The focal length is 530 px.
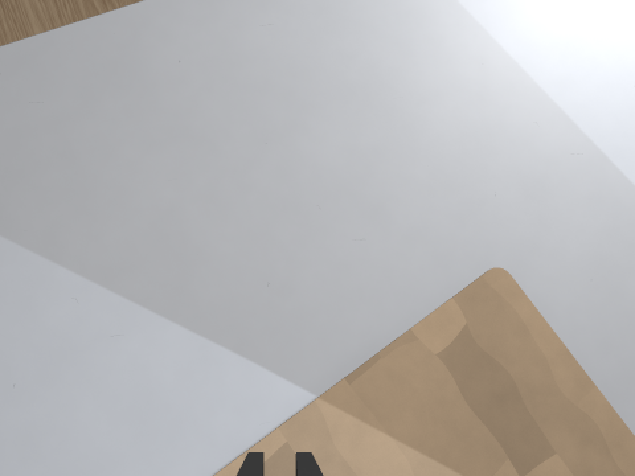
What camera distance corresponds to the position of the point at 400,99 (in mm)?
451

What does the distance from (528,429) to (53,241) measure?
39.0 centimetres

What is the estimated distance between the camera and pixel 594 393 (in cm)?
42.2

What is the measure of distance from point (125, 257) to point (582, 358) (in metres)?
0.366

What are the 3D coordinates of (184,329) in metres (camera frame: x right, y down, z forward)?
(-0.102, 0.070, 0.395)

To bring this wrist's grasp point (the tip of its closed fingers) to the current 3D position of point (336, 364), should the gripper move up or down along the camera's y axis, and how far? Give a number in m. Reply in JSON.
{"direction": "down", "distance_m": 0.026}

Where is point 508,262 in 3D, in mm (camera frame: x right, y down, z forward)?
(153, 20, 435)

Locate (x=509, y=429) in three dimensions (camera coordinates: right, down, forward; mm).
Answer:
(144, 144, 409)

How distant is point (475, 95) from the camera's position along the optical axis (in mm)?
460

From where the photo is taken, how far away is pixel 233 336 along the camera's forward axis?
1.307 ft

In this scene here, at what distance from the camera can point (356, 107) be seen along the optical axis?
445mm

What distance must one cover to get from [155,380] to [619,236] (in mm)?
389

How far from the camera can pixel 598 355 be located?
430mm

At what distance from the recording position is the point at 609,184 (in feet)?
1.505

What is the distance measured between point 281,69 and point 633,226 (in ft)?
1.049

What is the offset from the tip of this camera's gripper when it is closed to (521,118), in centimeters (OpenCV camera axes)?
(18.4, -17.2, 30.5)

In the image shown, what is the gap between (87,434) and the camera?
0.373 metres

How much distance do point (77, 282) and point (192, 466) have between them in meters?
0.162

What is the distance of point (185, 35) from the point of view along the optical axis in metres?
0.440

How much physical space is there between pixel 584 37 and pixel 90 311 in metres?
0.478

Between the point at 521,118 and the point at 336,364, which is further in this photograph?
the point at 521,118
